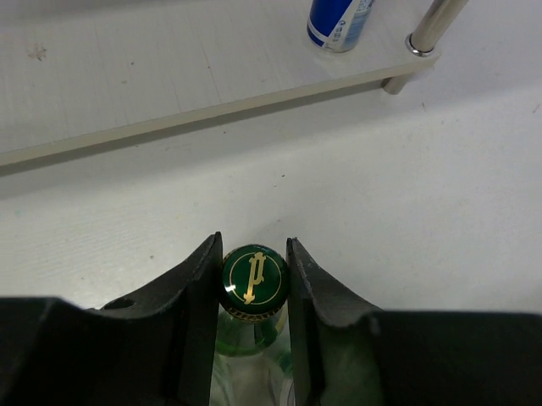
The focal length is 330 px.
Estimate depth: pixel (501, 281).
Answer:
approx. 33.3 centimeters
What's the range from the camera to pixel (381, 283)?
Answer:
approx. 31.9 centimeters
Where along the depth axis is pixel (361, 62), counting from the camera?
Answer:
approx. 31.7 centimeters
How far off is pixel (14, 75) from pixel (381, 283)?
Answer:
approx. 37.2 centimeters
